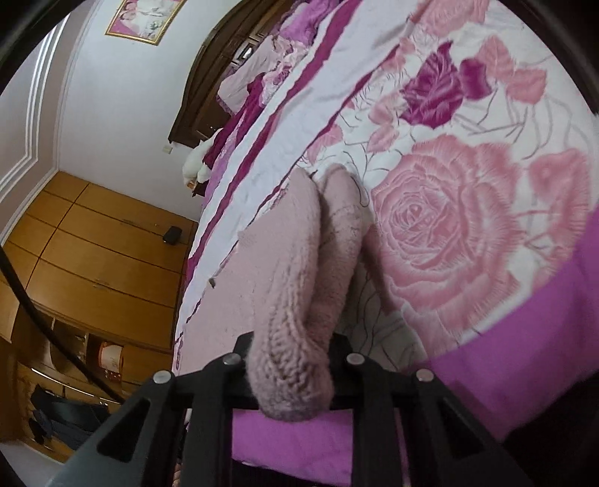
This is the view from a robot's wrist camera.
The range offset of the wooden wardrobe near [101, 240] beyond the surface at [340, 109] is 1483mm.
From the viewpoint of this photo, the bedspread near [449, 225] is 95mm away.
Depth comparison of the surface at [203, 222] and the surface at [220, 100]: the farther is the surface at [220, 100].
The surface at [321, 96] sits 277mm from the camera.
